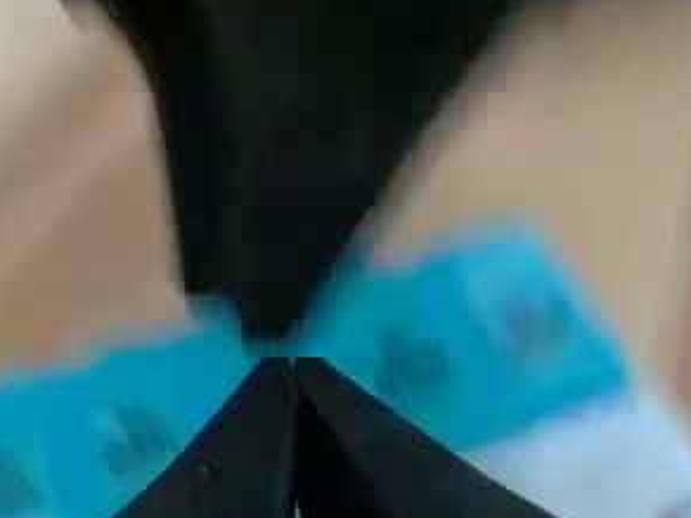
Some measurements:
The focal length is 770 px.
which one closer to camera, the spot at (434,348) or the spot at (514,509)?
the spot at (514,509)

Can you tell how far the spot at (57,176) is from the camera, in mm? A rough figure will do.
243 millimeters

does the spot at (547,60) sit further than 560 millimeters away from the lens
no

